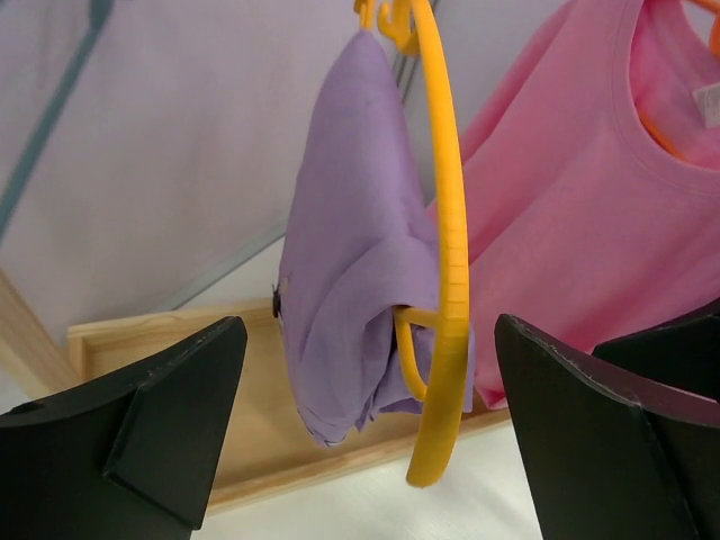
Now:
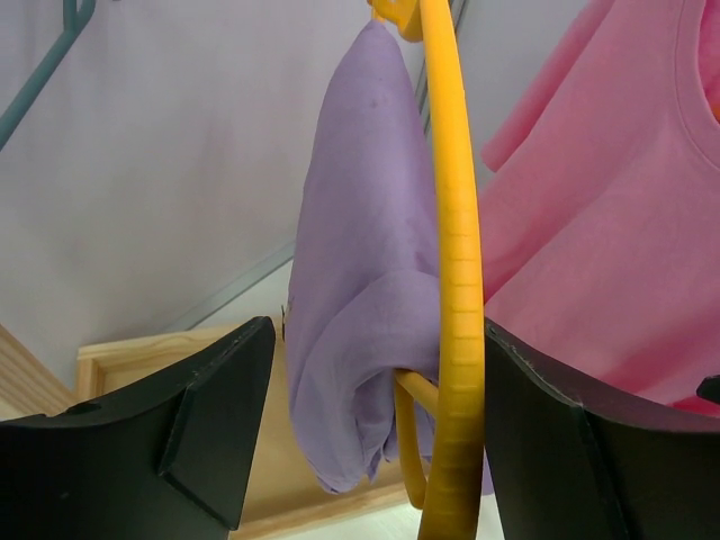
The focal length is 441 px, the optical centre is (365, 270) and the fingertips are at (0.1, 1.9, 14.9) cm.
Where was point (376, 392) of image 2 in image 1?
[379, 330]
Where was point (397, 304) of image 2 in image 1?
[396, 260]
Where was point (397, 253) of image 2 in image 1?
[393, 223]
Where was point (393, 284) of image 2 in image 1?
[392, 245]
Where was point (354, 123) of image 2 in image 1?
[349, 119]
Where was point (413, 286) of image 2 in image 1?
[408, 247]
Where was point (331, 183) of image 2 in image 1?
[331, 170]
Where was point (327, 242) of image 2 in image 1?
[330, 217]
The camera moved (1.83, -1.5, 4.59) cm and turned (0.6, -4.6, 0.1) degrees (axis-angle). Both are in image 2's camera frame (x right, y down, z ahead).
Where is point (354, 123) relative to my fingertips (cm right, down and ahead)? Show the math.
Match in image 1: (349, 119)
Lens distortion: small
Corrected for the turn = (349, 119) rotated by (-0.6, 4.6, -0.1) degrees = (384, 124)
Disparity in x = 384 - 354 = 30 px
Pixels from centre = 384 - 365 = 19 px
Depth = (focal length · move right - pixels from centre · move ahead) / disparity = (441 · 1.83 - 19 · 4.59) / 30 = (807.03 - 87.21) / 30 = 719.82 / 30 = 24.0 cm
Right of the camera = (x - centre x) · depth / focal length = (354 - 365) · 24.0 / 441 = -0.6 cm
Down from the camera = (y - centre y) · depth / focal length = (123 - 270) · 24.0 / 441 = -8.0 cm
From the fingertips = (right, down, depth) - fingertips = (-0.6, -8.0, 24.0) - (0.1, 1.9, 14.9) = (-0.7, -9.9, 9.1) cm
If I closed now, would that point be between the fingertips? no
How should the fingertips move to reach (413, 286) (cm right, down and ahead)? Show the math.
Match in image 1: (408, 247)
Lens distortion: small
Corrected for the turn = (408, 247) rotated by (-0.6, 4.6, -0.1) degrees = (444, 251)
Disparity in y = 251 - 286 = -35 px
Pixels from centre = 251 - 270 = -19 px
Depth = (focal length · move down - pixels from centre · move ahead) / disparity = (441 · (-1.5) - (-19) · 4.59) / (-35) = (-661.5 - (-87.21)) / (-35) = -574.29 / (-35) = 16.4 cm
Right of the camera = (x - centre x) · depth / focal length = (413 - 365) · 16.4 / 441 = 1.8 cm
Down from the camera = (y - centre y) · depth / focal length = (286 - 270) · 16.4 / 441 = 0.6 cm
From the fingertips = (right, down, depth) - fingertips = (1.8, 0.6, 16.4) - (0.1, 1.9, 14.9) = (1.7, -1.3, 1.5) cm
If I closed now, would that point be between the fingertips? no
